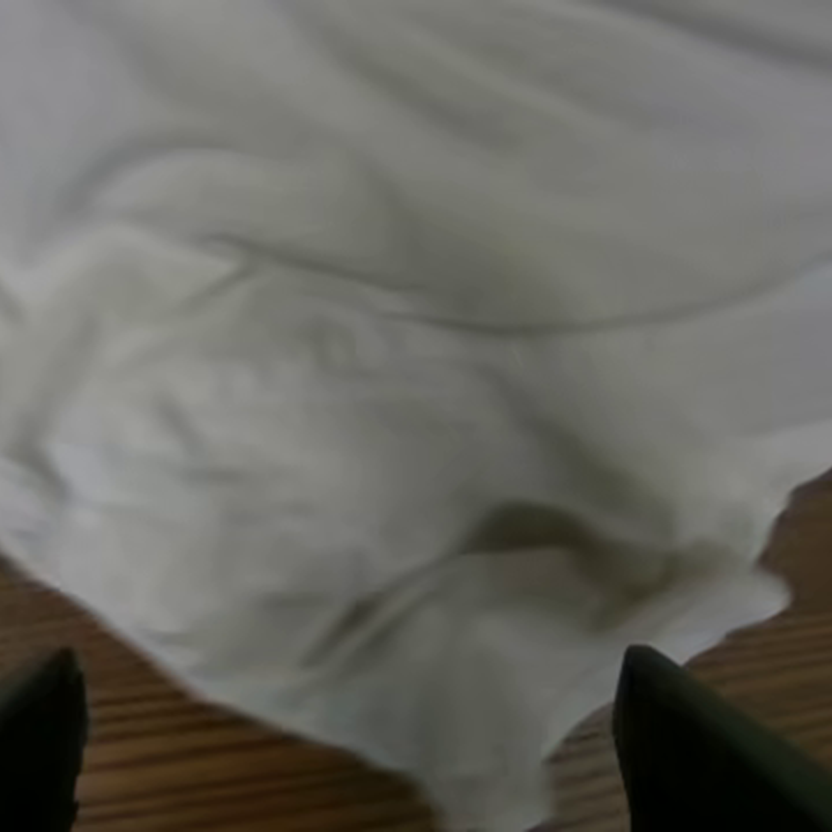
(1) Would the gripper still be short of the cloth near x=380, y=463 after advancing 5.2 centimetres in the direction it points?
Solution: yes
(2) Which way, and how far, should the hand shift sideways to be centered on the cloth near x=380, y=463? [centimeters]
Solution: right by 0.7 centimetres
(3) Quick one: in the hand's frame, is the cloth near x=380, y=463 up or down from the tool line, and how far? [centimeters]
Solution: down by 3.2 centimetres
